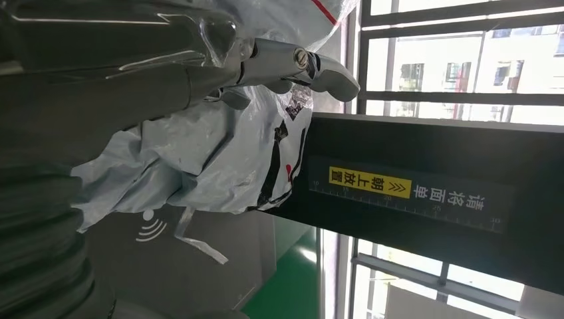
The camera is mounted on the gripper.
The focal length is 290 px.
How far away from the viewer does the point at (132, 295) sit in cm? Answer in JSON.
Answer:
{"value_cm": 28.0}
